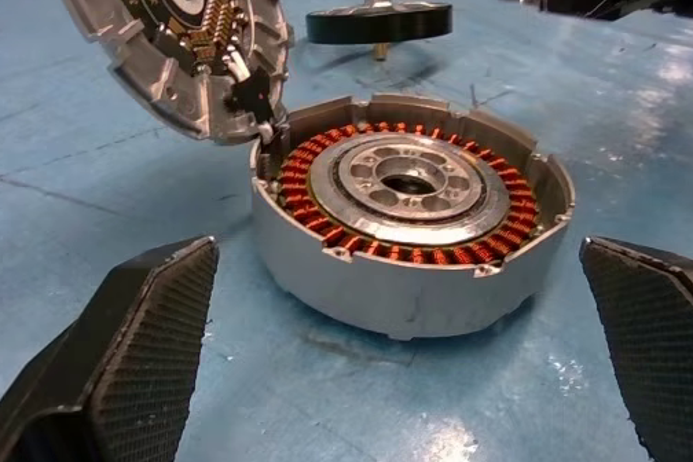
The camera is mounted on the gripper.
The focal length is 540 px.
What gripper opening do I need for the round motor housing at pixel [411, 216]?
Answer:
0.082 meters
